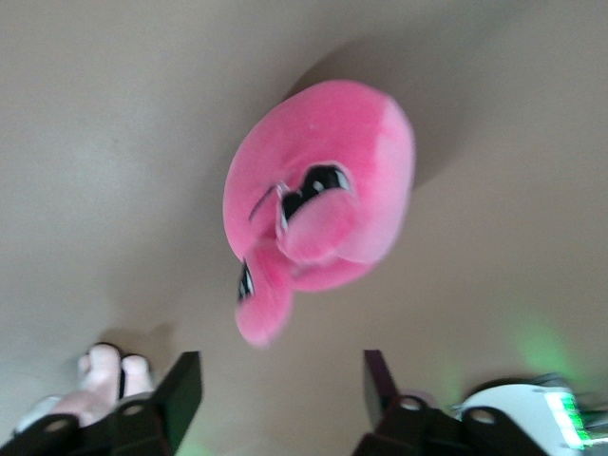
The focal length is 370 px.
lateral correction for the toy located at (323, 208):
right
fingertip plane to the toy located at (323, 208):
54 millimetres
